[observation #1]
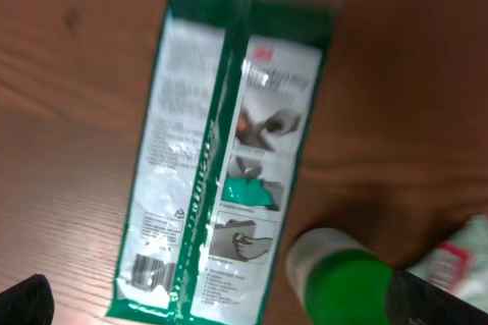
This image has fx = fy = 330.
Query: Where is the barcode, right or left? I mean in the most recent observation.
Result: left
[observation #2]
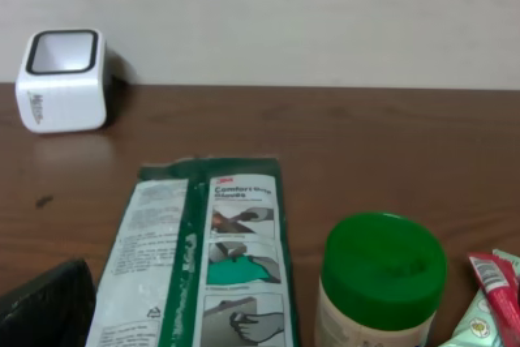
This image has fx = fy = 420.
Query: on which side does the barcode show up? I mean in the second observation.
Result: right
